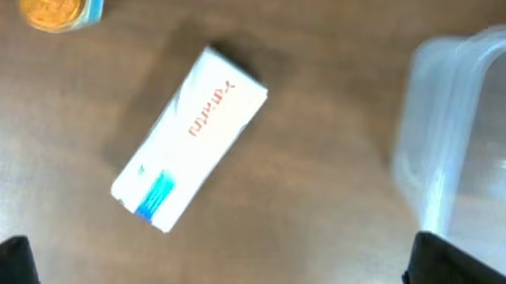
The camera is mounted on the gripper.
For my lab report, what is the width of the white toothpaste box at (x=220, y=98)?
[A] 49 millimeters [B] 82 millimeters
[A] 49 millimeters

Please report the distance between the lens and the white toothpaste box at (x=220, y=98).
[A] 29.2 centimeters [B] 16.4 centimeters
[A] 29.2 centimeters

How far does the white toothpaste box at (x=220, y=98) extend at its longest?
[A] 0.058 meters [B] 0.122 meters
[B] 0.122 meters

